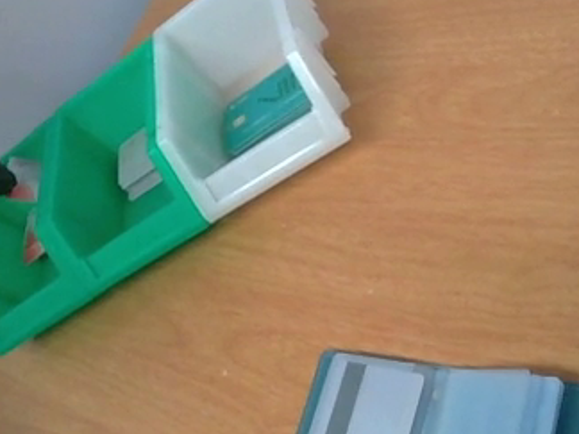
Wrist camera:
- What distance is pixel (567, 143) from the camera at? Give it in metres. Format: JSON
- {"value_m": 0.395}
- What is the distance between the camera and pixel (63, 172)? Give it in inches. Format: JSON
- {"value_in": 22.8}
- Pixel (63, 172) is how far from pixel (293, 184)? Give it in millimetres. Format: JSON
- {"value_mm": 201}
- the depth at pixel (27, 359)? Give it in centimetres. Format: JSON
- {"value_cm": 60.7}
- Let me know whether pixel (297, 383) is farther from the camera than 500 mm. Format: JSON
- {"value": false}
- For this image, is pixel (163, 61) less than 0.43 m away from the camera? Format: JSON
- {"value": false}
